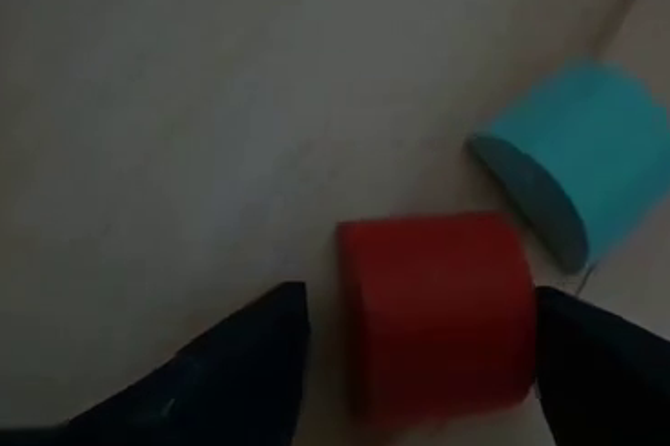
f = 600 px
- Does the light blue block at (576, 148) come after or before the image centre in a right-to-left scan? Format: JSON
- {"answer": "before"}
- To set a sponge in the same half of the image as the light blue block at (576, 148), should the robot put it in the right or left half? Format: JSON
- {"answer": "right"}
